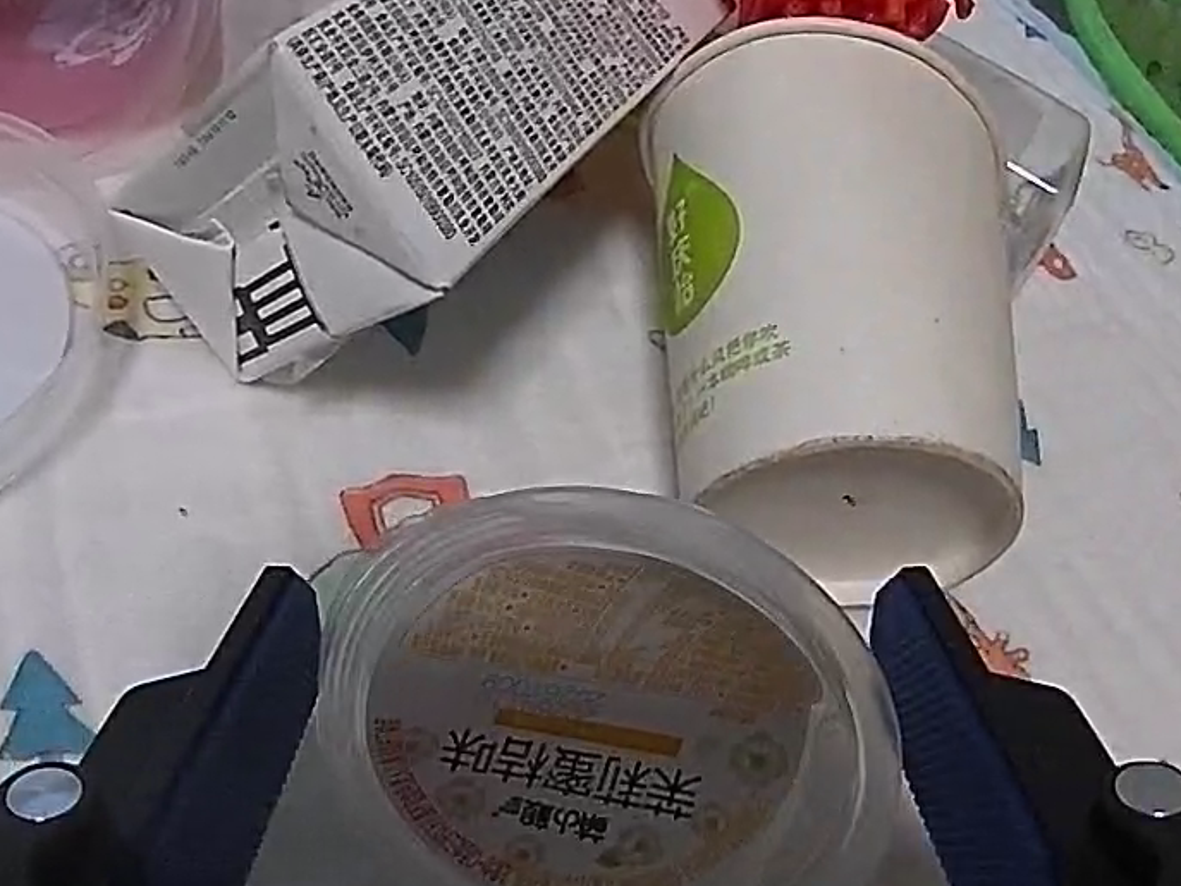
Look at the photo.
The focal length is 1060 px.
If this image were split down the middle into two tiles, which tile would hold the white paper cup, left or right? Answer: right
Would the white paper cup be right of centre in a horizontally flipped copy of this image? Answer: no
